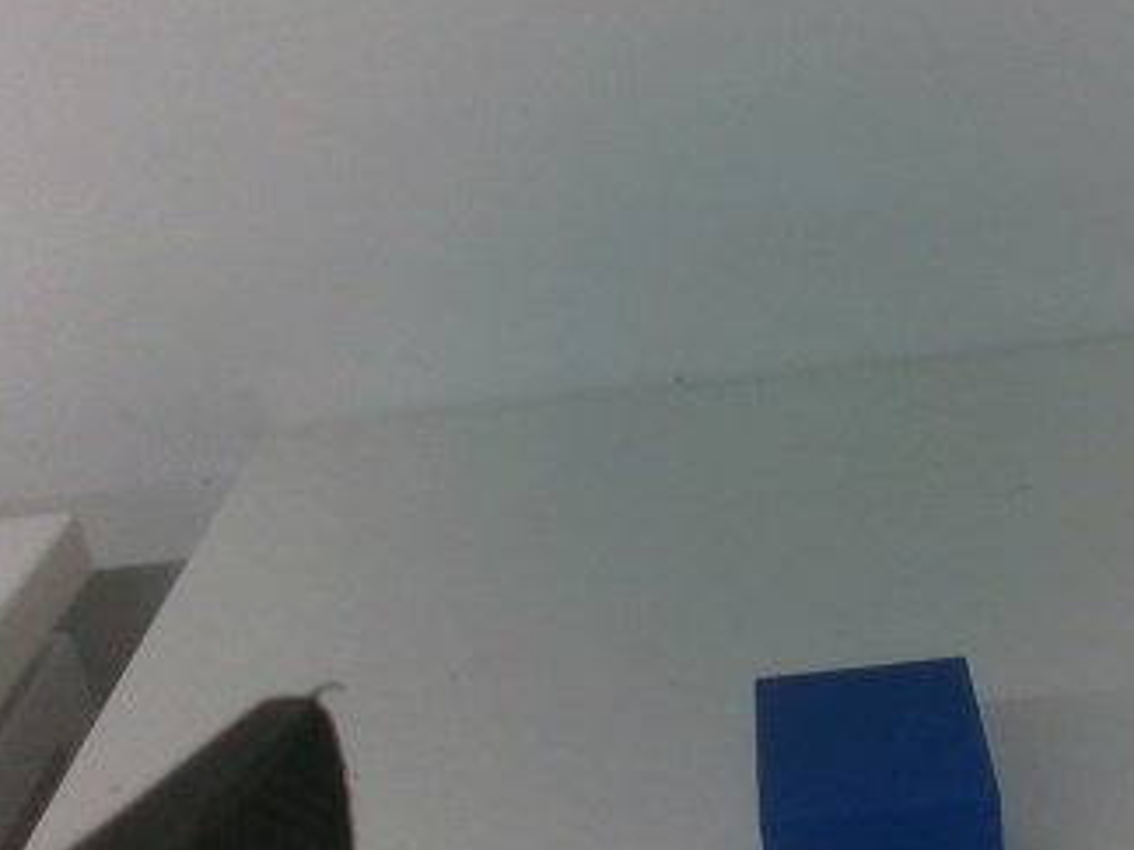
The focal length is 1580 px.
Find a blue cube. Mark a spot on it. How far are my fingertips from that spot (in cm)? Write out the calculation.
Where the fingertips would meet: at (847, 780), depth ≈ 11.9 cm
Blue cube: at (876, 781), depth ≈ 32.5 cm
Ahead = object depth - fingertip depth = 32.5 - 11.9 = 20.6 cm
Right of the fingertips ≈ 1.2 cm
Down from the fingertips ≈ 5.0 cm
Straight-line distance = √(ahead² + right² + down²) = √(20.6² + 1.2² + 5.0²) = 21.2 cm
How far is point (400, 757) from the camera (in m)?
0.443
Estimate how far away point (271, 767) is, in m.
0.102
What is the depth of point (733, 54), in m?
0.595
